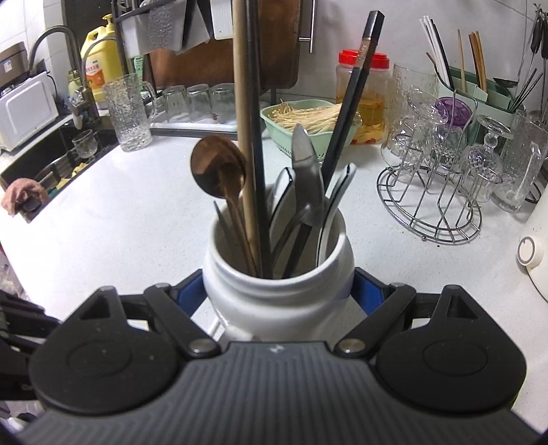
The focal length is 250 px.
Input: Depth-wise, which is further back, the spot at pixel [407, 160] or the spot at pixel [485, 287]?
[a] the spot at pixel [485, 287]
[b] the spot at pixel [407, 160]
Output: [b] the spot at pixel [407, 160]
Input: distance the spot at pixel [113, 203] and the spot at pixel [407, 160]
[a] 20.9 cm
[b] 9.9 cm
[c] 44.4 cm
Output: [c] 44.4 cm
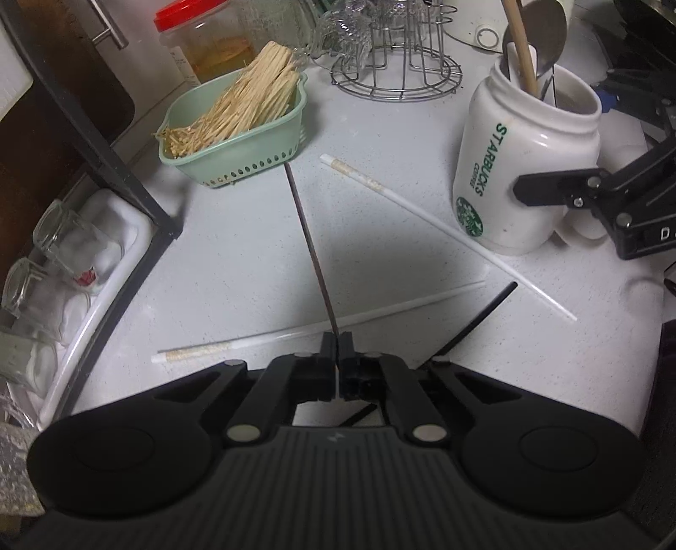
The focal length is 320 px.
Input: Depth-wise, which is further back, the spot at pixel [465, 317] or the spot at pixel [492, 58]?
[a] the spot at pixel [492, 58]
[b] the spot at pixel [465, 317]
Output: [a] the spot at pixel [492, 58]
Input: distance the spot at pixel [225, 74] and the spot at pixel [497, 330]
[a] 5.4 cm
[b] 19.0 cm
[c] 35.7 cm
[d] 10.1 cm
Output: [c] 35.7 cm
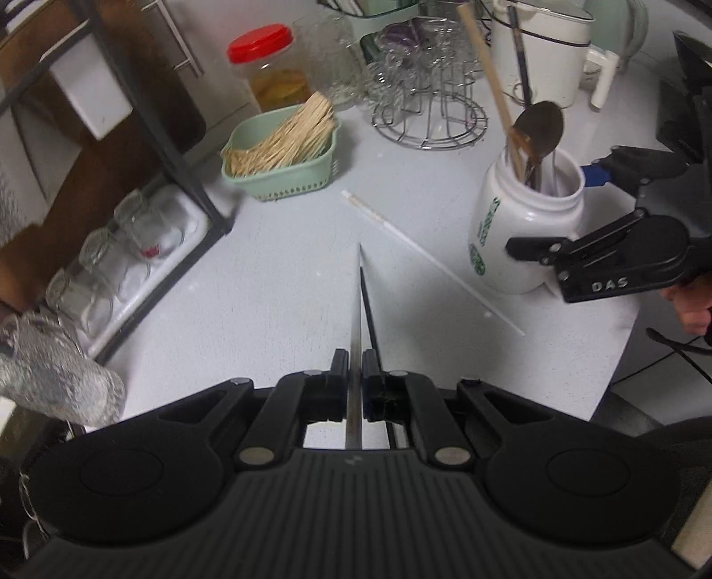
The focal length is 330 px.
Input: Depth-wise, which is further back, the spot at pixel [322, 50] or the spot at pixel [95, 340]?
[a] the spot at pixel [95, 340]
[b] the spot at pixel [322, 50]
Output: [b] the spot at pixel [322, 50]
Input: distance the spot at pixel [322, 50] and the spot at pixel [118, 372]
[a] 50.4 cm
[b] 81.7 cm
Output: [a] 50.4 cm
